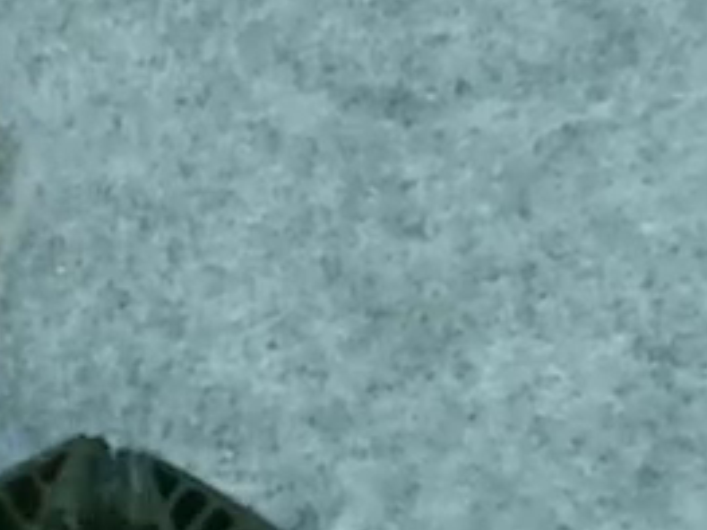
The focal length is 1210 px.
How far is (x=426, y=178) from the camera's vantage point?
6.12 inches

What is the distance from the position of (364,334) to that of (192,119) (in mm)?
36

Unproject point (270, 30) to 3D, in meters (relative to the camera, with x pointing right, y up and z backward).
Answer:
(-0.011, 0.031, -0.160)

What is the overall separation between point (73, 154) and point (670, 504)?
84 mm

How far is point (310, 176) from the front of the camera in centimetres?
15.5

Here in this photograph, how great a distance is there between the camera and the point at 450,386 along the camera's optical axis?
149 millimetres

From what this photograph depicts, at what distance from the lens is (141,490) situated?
11.6 cm

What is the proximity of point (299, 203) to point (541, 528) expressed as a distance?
48mm

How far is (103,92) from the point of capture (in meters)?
0.156

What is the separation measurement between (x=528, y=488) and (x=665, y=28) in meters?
0.062

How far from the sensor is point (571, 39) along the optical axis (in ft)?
0.529

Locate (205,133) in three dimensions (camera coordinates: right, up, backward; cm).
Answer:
(-1.9, 1.7, -15.5)

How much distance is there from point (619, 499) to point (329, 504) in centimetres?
3.3

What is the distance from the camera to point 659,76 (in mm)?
160

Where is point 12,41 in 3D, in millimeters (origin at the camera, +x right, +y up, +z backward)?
(-45, 30, -157)

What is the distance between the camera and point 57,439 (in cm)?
14.4

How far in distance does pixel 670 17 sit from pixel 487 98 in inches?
1.01

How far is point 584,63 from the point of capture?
16.0 cm
